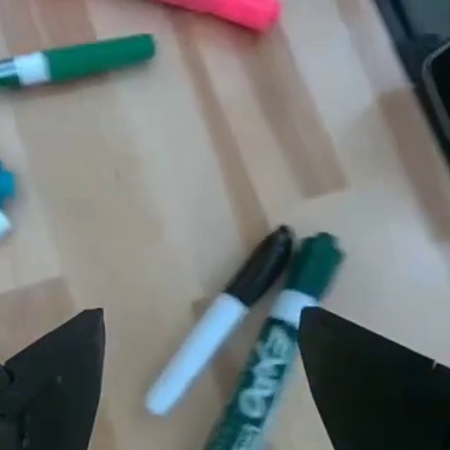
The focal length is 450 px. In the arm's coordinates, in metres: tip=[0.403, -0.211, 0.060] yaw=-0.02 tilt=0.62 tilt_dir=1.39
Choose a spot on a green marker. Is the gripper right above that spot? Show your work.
Green marker: at (69, 62)
Where the gripper would land: (175, 345)
Offset right in the image ≈ -0.043 m
Offset up in the image ≈ 0.111 m
Image right, in the arm's axes = (cos(yaw), sin(yaw)) = (cos(-0.02), sin(-0.02)) = (1.000, -0.020)
Image up, in the arm's axes = (-sin(yaw), cos(yaw)) = (0.020, 1.000)
Move = offset right × image right + offset up × image up = -0.043 × (1.000, -0.020) + 0.111 × (0.020, 1.000) = (-0.041, 0.112) m
Target = tip + move = (0.403, -0.211) + (-0.041, 0.112) = (0.362, -0.099) m
Distance to move = √((-0.041)² + 0.112²) = 0.119 m
Lined up (within 0.02 m)? 0.119 ≥ 0.02, so no
